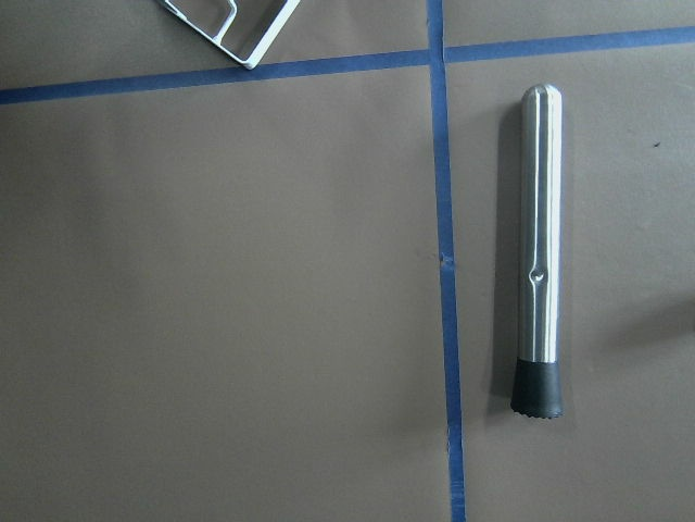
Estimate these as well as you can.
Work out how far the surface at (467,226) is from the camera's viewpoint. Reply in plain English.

The surface at (467,226) is at a depth of 33.9cm.

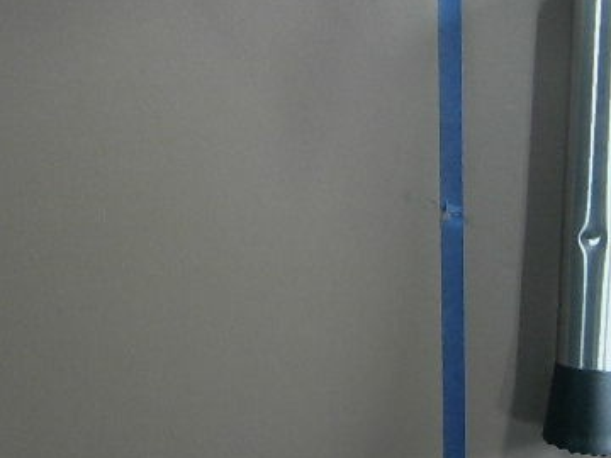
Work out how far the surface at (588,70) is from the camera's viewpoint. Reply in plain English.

The surface at (588,70) is at a depth of 33.5cm.

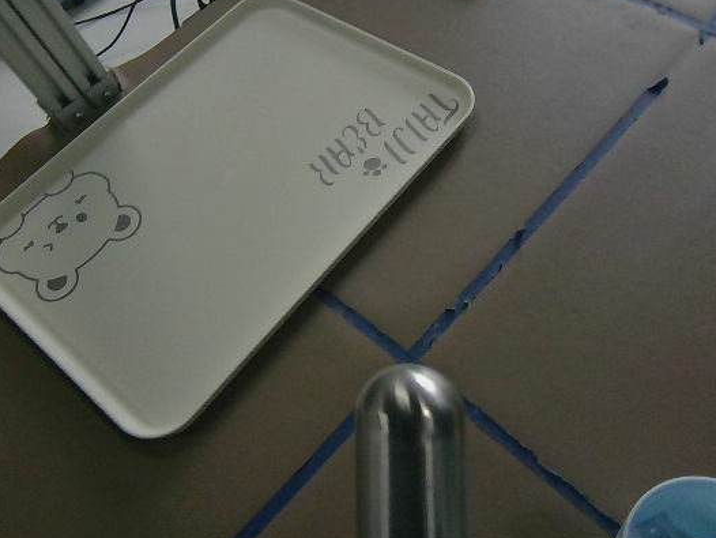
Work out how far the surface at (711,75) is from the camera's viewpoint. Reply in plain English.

The surface at (711,75) is at a depth of 49.8cm.

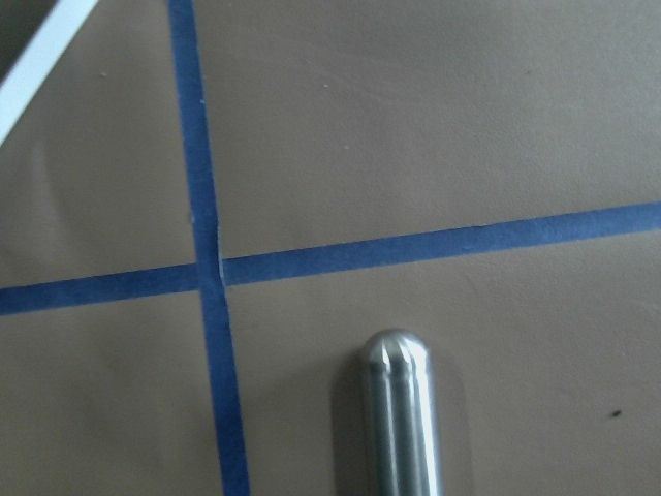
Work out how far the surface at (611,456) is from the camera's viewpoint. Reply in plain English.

The surface at (611,456) is at a depth of 17.0cm.

